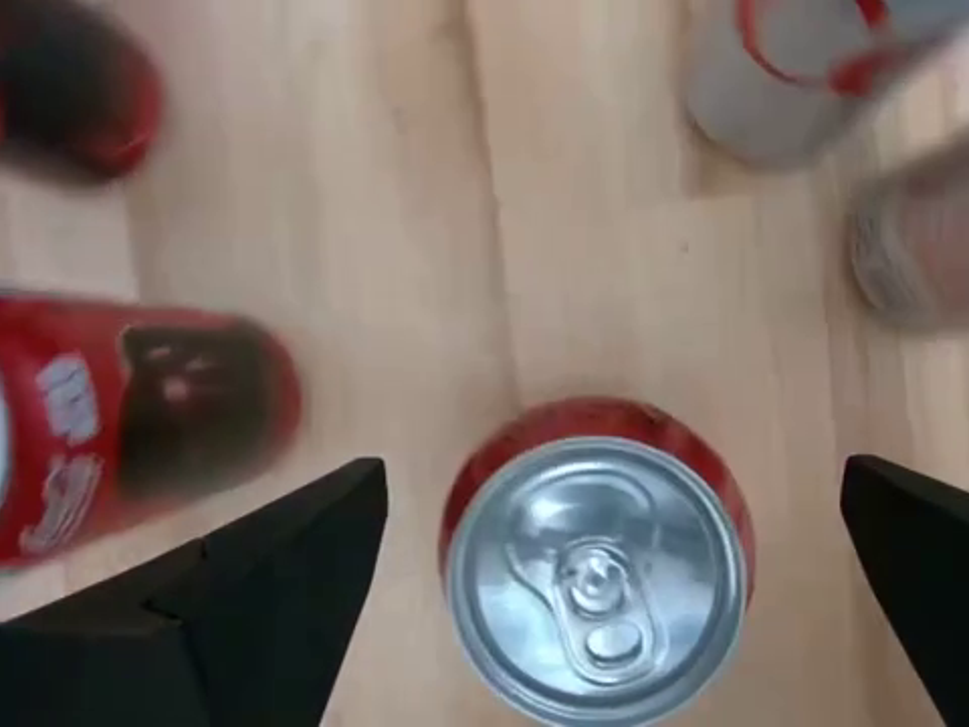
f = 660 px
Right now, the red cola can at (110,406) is 0.11 m from the gripper tips.
